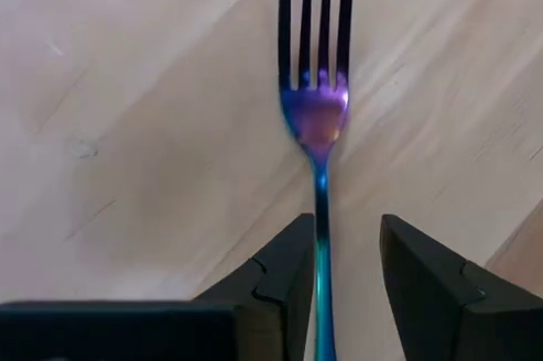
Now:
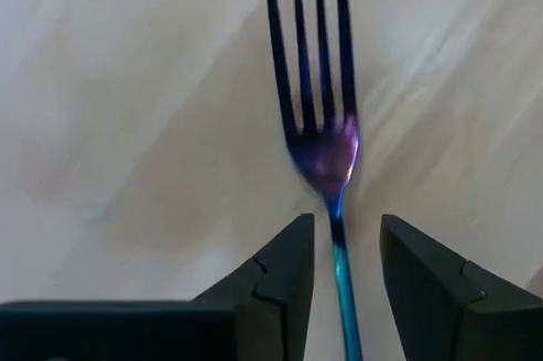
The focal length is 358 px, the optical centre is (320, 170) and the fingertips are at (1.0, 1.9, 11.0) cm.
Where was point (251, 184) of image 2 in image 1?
[242, 136]
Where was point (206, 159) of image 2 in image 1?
[201, 107]
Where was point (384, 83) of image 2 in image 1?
[374, 57]
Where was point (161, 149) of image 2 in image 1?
[159, 92]
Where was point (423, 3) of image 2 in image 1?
out of view
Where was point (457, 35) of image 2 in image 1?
[442, 22]
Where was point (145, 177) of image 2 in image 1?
[140, 118]
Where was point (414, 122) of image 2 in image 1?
[398, 97]
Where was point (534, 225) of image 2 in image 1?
[496, 206]
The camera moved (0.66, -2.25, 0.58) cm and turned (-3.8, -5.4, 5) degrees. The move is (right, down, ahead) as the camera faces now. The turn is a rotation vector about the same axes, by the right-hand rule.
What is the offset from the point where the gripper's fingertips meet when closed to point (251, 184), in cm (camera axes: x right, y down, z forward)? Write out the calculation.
Match in image 1: (242, 136)
Lens distortion: small
With the camera's turn undone = (242, 136) rotated by (3.8, 5.4, -5) degrees = (273, 118)
Shift in y = 118 - 184 = -66 px
Pixels from centre = 118 - 170 = -52 px
Depth = (focal length * move down - pixels from centre * move ahead) / shift = (358 * (-2.25) - (-52) * 0.58) / (-66) = (-805.5 - (-30.16)) / (-66) = -775.34 / (-66) = 11.7 cm
Right of the camera = (x - centre x) * depth / focal length = (251 - 320) * 11.7 / 358 = -2.3 cm
Down from the camera = (y - centre y) * depth / focal length = (184 - 170) * 11.7 / 358 = 0.5 cm
From the fingertips = (right, down, depth) - fingertips = (-2.3, 0.5, 11.7) - (1.0, 1.9, 11.0) = (-3.3, -1.4, 0.7) cm
Would closing now pinch that exact spot? maybe
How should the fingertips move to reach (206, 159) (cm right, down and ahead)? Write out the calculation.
Match in image 1: (201, 107)
Lens distortion: small
With the camera's turn undone = (201, 107) rotated by (3.8, 5.4, -5) degrees = (230, 93)
Shift in y = 93 - 159 = -66 px
Pixels from centre = 93 - 170 = -77 px
Depth = (focal length * move down - pixels from centre * move ahead) / shift = (358 * (-2.25) - (-77) * 0.58) / (-66) = (-805.5 - (-44.66)) / (-66) = -760.84 / (-66) = 11.5 cm
Right of the camera = (x - centre x) * depth / focal length = (206 - 320) * 11.5 / 358 = -3.7 cm
Down from the camera = (y - centre y) * depth / focal length = (159 - 170) * 11.5 / 358 = -0.4 cm
From the fingertips = (right, down, depth) - fingertips = (-3.7, -0.4, 11.5) - (1.0, 1.9, 11.0) = (-4.7, -2.3, 0.5) cm
Would closing now pinch that exact spot? no
